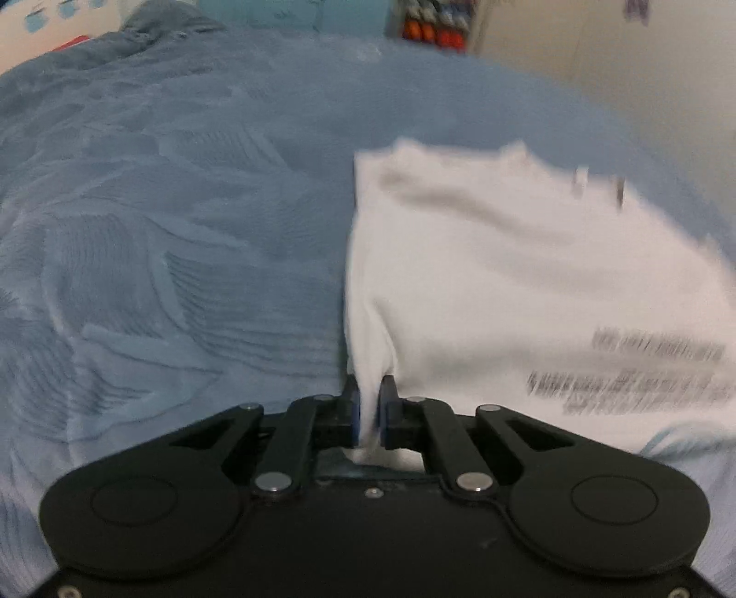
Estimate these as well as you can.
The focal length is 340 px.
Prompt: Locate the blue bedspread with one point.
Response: x=160, y=253

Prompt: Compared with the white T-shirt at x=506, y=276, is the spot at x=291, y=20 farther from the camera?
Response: Yes

